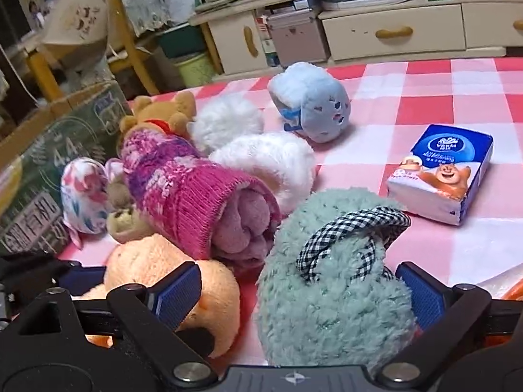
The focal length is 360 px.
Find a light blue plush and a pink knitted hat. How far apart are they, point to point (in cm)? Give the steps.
Light blue plush: at (312, 101), depth ≈ 30.1 cm
Pink knitted hat: at (216, 212), depth ≈ 18.4 cm
Difference in the image plane ≈ 9.9 cm
Depth difference = 30.1 - 18.4 = 11.7 cm
Straight-line distance = √(difference in the image plane² + depth difference²) = √(9.9² + 11.7²) = 15.3 cm
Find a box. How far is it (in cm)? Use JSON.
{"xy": [437, 181], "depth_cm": 20.8}
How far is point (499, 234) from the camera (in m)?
0.194
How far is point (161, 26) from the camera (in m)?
1.648
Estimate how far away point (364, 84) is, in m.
0.404
